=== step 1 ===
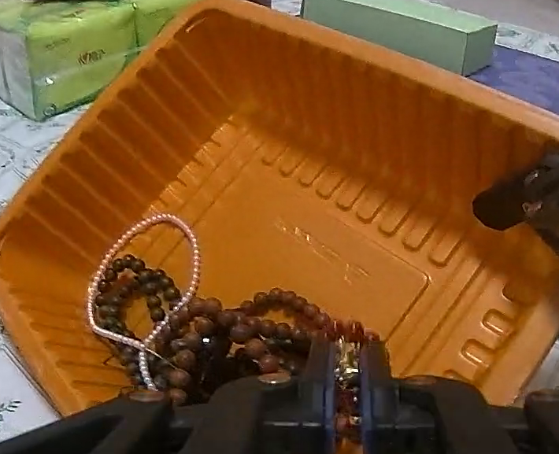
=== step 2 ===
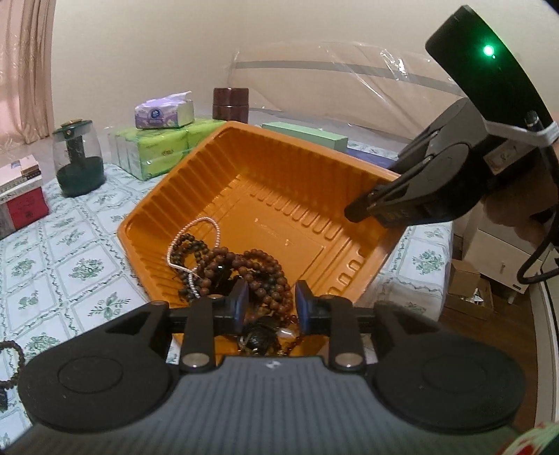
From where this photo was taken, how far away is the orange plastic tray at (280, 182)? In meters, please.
I'd say 0.290 metres.

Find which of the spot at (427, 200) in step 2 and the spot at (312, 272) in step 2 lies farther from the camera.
The spot at (312, 272) in step 2, it's more distant.

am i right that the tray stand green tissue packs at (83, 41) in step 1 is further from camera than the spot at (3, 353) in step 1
yep

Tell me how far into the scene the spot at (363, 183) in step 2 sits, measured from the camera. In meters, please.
I'd estimate 0.206 metres.

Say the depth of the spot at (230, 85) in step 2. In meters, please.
About 1.648 metres from the camera.

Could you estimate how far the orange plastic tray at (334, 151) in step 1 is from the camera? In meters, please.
About 0.297 metres.

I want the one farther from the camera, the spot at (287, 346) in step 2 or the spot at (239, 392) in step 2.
The spot at (287, 346) in step 2 is further away.

